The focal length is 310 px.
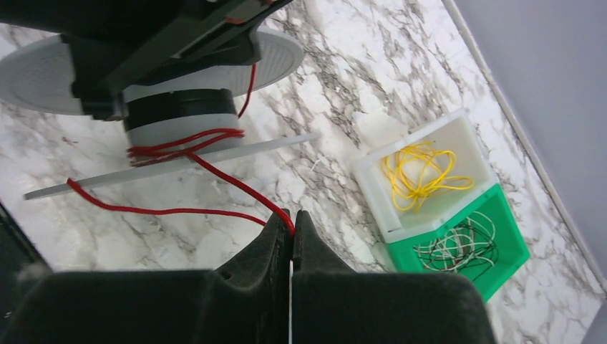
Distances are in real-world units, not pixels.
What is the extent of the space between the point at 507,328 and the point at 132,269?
1.908 feet

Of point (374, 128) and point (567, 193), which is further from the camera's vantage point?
point (567, 193)

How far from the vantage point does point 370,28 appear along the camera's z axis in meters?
0.50

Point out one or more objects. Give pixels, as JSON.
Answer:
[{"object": "thin red wire", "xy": [172, 211]}]

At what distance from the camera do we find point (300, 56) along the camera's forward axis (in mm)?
229

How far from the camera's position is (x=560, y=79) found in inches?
20.75

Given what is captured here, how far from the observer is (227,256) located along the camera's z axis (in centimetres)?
36.5

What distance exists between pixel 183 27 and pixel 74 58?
0.193ft

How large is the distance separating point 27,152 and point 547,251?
807 millimetres

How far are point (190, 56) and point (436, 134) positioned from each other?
435mm

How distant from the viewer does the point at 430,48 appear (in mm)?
542

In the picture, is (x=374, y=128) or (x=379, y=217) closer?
(x=379, y=217)

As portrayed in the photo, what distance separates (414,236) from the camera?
0.40 m

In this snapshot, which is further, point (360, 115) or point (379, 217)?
point (360, 115)

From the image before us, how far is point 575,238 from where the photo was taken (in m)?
0.63

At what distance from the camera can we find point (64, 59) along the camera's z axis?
0.513ft

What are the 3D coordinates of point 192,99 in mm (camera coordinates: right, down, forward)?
(-69, -46, 190)

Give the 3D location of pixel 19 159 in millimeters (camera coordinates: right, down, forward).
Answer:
(-283, -14, 304)
